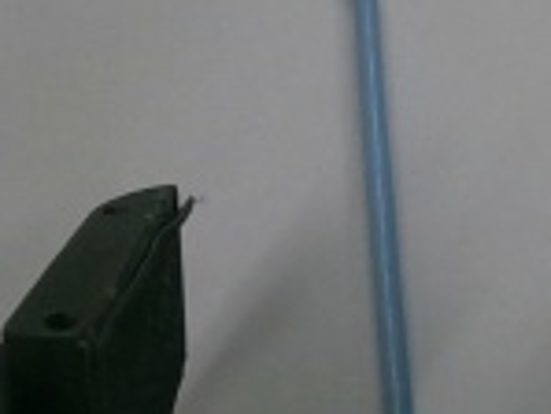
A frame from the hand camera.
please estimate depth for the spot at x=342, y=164 14.3 cm
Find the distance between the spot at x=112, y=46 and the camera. 15.0 cm
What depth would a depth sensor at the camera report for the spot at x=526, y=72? 14.8 cm
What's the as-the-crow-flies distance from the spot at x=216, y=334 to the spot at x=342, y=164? 3.7 cm
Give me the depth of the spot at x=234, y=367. 13.2 cm
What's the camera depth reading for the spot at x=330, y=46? 15.0 cm
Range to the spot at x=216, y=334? 13.4 cm
